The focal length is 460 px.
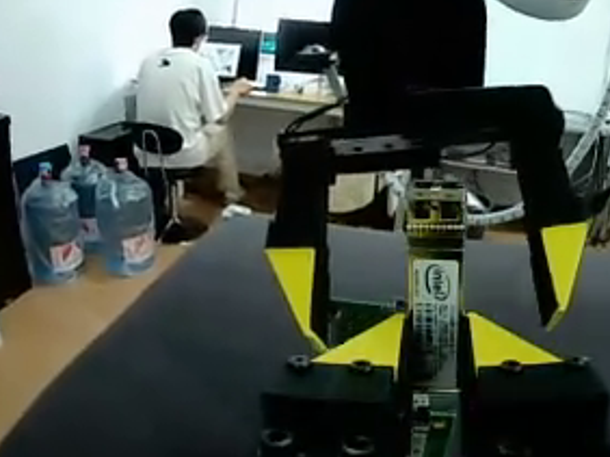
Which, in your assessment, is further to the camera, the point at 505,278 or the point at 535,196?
the point at 505,278

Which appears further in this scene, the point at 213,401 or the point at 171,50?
the point at 171,50

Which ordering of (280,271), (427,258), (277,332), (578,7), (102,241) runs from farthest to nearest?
(102,241) > (277,332) > (578,7) > (280,271) > (427,258)

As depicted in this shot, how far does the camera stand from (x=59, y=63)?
2.042 m

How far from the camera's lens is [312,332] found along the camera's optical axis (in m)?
0.171

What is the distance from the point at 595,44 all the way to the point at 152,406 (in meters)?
3.104

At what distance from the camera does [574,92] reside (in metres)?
2.477

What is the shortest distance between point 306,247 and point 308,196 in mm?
26

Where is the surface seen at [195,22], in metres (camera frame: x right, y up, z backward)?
(-0.616, 1.010, -2.149)

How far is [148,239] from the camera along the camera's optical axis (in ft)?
6.392

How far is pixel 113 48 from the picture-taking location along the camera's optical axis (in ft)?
7.969

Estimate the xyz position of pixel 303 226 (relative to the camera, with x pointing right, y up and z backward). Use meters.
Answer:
(0.000, 0.001, -0.188)

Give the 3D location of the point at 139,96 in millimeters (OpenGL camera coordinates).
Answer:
(-909, 640, -2243)

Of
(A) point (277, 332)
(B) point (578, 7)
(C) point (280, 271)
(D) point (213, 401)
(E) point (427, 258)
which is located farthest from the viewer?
(A) point (277, 332)

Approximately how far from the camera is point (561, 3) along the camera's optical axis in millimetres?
265

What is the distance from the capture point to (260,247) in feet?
2.085

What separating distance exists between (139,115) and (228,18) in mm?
1243

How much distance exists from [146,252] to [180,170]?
0.472 m

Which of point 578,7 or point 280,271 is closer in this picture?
point 280,271

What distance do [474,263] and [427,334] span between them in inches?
21.18

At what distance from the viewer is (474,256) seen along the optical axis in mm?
619

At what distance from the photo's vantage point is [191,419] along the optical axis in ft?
1.105

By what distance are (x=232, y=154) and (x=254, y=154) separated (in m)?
0.641
